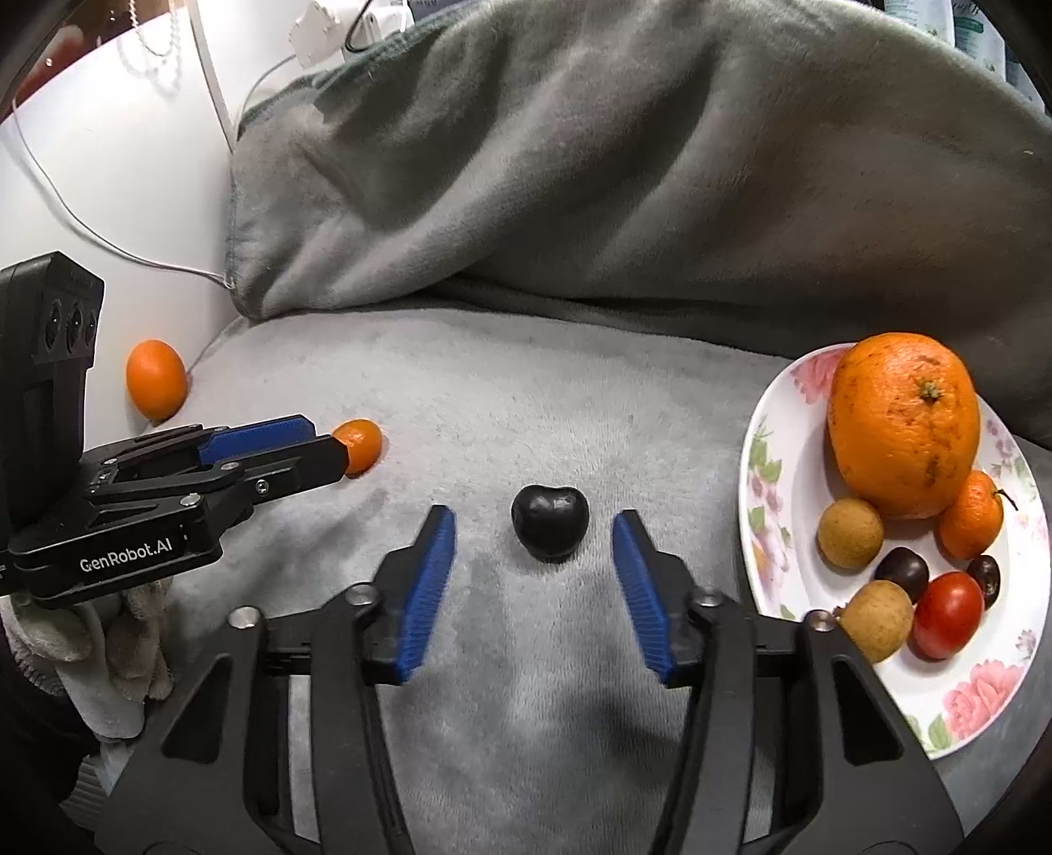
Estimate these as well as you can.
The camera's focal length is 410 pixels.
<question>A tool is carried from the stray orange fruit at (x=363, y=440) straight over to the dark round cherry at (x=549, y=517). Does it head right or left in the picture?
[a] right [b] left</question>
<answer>a</answer>
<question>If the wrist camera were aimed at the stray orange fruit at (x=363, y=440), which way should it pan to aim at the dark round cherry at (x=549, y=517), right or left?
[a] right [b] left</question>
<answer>a</answer>
